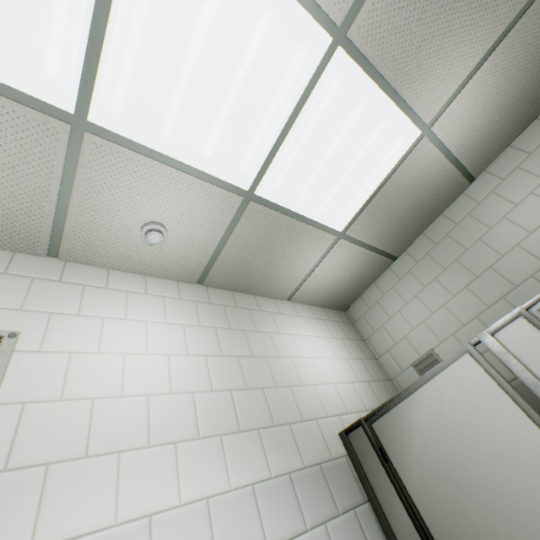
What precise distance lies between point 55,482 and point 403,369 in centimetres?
280

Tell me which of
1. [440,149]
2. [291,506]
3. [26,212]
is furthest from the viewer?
[440,149]

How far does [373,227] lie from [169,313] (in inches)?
76.5

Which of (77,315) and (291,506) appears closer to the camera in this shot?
(291,506)

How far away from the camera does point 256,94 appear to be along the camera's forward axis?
58.9 inches

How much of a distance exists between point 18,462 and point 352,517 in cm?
164

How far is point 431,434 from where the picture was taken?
1.38m

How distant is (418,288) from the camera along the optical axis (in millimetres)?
2805

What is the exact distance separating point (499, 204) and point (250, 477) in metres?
2.88

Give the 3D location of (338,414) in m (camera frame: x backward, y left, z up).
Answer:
(-2.06, -0.52, -1.10)

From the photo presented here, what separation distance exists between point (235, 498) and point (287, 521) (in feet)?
0.97

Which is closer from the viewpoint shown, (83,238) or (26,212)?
(26,212)

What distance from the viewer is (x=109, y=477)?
111cm

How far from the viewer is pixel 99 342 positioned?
150 centimetres

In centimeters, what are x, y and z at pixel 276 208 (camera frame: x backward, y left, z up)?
(-207, -5, 47)

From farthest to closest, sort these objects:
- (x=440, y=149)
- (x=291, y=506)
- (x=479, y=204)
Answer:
1. (x=479, y=204)
2. (x=440, y=149)
3. (x=291, y=506)

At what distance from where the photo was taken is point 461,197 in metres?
2.65

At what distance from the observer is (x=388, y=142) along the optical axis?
1.98m

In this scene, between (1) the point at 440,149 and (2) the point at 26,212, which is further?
(1) the point at 440,149

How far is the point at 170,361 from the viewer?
1.65 meters

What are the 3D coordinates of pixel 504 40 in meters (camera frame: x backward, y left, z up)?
(-1.76, -1.52, 1.49)

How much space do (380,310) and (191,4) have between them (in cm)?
298

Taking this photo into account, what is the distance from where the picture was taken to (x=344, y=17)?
54.9 inches
